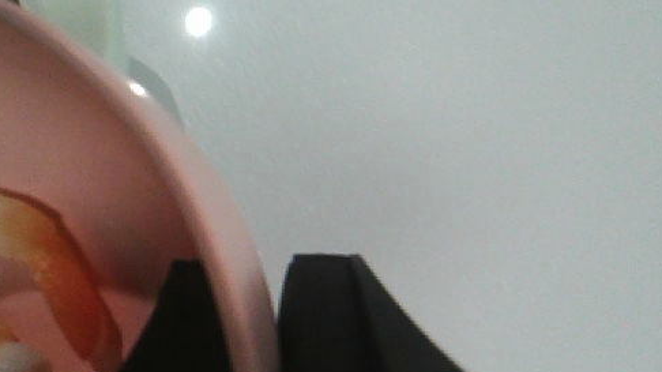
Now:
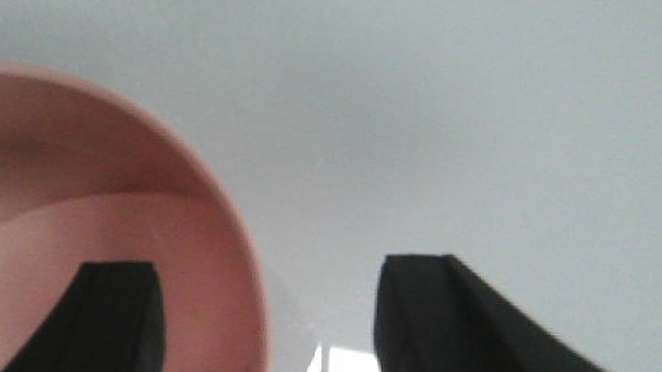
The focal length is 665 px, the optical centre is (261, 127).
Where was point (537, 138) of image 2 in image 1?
out of view
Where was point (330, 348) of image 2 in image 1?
out of view
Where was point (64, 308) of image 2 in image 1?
on the gripper
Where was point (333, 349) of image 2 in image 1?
out of view
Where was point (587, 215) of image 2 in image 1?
out of view
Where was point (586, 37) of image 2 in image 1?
out of view
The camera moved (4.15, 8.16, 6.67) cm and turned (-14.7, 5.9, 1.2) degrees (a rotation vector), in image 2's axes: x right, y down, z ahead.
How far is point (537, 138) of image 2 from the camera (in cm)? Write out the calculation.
In image 1: out of view, so can't triangulate
Estimated depth ≈ 20.6 cm
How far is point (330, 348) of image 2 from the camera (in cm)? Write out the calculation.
In image 1: out of view, so can't triangulate
Estimated depth ≈ 20.8 cm
